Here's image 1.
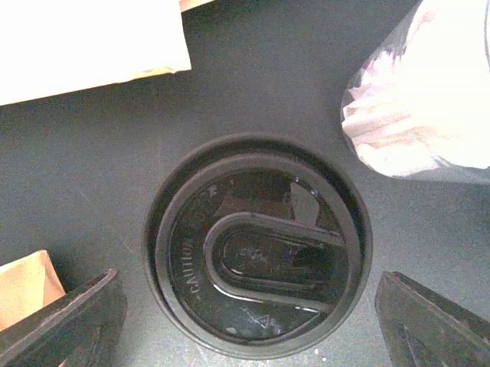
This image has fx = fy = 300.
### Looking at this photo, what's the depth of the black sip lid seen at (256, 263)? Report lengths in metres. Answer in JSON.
{"estimate_m": 0.107}

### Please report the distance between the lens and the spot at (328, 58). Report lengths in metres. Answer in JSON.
{"estimate_m": 0.181}

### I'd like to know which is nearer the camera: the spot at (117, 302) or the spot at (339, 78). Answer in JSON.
{"estimate": "spot at (117, 302)"}

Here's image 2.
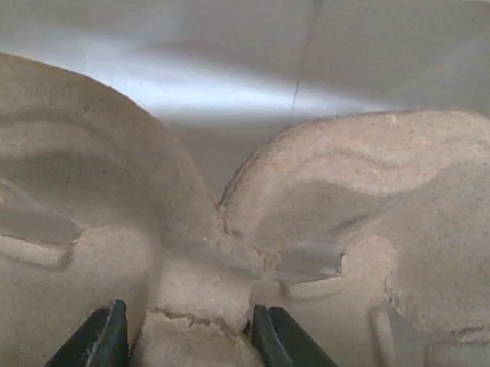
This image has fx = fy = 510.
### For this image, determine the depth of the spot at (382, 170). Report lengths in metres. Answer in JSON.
{"estimate_m": 0.075}

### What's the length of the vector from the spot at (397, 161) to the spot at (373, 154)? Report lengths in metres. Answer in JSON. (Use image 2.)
{"estimate_m": 0.004}

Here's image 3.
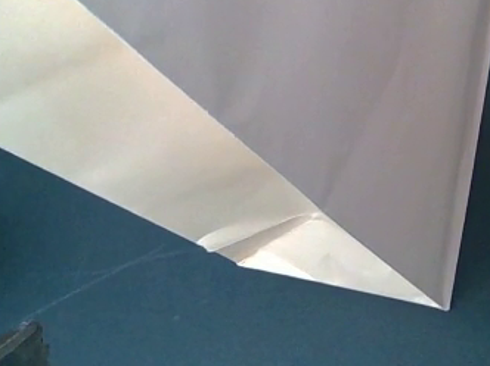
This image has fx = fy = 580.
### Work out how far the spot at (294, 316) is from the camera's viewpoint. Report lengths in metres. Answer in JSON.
{"estimate_m": 0.294}

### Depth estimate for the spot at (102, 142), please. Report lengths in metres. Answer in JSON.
{"estimate_m": 0.160}

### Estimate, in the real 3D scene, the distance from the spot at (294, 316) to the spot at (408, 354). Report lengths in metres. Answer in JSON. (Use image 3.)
{"estimate_m": 0.060}

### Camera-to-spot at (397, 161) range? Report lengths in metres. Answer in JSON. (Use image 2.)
{"estimate_m": 0.075}

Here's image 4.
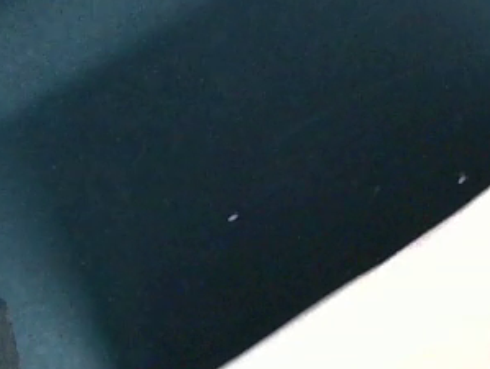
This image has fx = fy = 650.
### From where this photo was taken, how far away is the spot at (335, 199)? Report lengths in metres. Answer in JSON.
{"estimate_m": 0.194}

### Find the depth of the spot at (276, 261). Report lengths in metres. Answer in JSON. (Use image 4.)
{"estimate_m": 0.192}

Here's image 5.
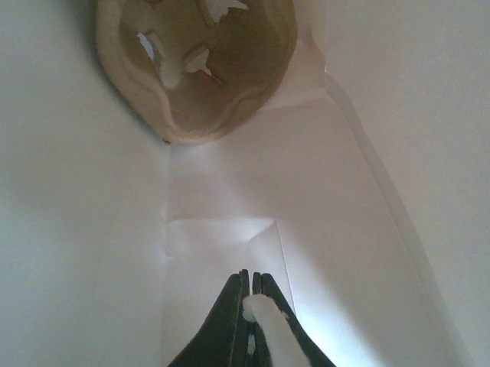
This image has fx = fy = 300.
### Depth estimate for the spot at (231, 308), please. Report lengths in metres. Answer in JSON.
{"estimate_m": 0.069}

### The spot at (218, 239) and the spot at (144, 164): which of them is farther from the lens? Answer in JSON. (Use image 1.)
{"estimate": "spot at (144, 164)"}

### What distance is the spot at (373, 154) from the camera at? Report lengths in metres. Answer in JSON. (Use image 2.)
{"estimate_m": 0.073}

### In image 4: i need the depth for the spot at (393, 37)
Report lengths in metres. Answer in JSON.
{"estimate_m": 0.187}

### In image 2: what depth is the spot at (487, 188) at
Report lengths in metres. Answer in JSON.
{"estimate_m": 0.084}

